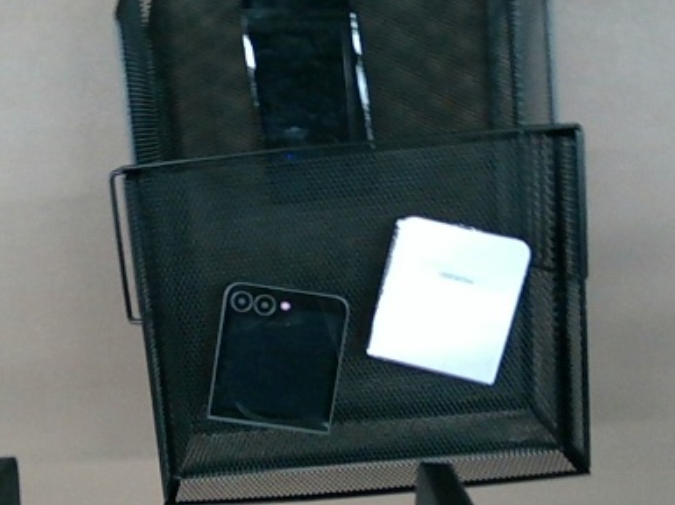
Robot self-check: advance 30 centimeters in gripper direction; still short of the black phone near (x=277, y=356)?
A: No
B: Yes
A: No

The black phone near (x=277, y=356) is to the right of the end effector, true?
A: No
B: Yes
B: Yes

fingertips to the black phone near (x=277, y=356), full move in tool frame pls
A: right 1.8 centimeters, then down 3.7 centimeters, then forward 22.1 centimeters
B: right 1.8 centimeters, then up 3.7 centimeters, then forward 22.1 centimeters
A: right 1.8 centimeters, then down 3.7 centimeters, then forward 22.1 centimeters

